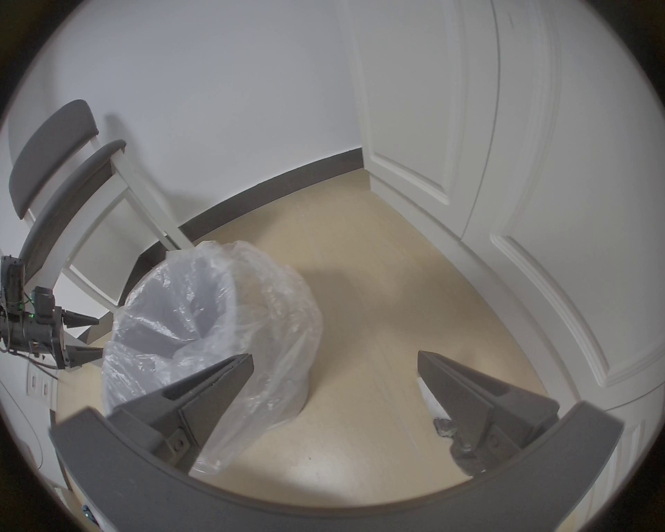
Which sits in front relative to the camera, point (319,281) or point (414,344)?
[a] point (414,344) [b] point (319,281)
[a]
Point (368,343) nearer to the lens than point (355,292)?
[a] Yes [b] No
[a]
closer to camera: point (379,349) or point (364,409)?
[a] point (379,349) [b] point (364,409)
[b]
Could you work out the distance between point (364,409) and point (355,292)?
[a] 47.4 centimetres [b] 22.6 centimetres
[b]
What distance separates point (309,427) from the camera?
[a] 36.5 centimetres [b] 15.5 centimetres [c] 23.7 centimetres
[c]
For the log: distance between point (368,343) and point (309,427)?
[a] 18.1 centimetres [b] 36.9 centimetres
[a]
